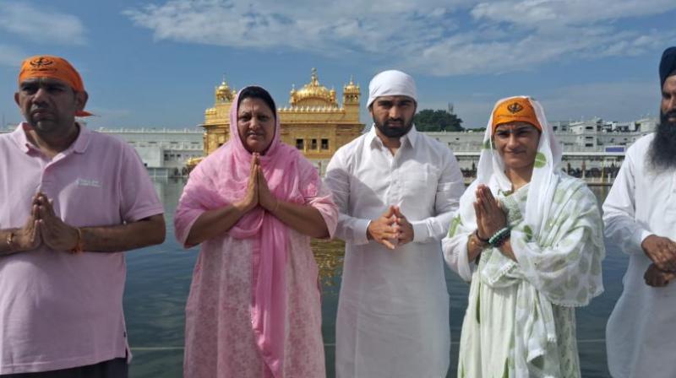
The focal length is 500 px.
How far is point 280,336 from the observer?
212 centimetres

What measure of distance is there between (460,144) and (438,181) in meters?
42.2

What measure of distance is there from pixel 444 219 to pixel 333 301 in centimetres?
315

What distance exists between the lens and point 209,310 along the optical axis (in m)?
2.19

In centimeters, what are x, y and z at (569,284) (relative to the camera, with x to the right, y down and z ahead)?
(85, 35, 182)

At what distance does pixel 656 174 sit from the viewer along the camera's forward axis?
2.27 meters

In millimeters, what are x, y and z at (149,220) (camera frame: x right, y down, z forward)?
(-763, 128, 2008)

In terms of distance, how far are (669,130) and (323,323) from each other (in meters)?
3.28

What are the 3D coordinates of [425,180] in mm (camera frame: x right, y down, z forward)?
(457, -46, 2596)

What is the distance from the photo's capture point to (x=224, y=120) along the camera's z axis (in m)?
27.7

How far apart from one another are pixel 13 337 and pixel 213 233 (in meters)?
0.80

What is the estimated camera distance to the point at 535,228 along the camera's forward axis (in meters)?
1.90

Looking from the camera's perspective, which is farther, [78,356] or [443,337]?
[443,337]

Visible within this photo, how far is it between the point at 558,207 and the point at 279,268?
1156mm

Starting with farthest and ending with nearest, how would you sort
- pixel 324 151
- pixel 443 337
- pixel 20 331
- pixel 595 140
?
pixel 595 140 > pixel 324 151 > pixel 443 337 > pixel 20 331

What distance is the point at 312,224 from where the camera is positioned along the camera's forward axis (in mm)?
2215

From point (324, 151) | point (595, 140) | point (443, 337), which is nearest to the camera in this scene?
point (443, 337)

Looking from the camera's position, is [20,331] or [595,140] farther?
[595,140]

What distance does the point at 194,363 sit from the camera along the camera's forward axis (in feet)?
7.16

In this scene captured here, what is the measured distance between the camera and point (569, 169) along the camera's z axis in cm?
3578

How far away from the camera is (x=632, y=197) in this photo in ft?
7.84

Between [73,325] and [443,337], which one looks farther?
[443,337]

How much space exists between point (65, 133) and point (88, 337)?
772 millimetres
